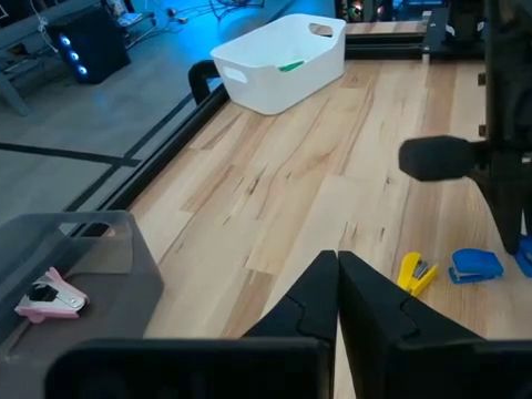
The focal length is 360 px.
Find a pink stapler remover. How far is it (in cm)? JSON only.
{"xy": [52, 299], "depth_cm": 32.6}
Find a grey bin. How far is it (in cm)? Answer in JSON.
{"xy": [3, 348], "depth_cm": 31.2}
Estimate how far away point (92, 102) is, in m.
2.817
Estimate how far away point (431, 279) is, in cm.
30.3
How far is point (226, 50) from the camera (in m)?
0.573
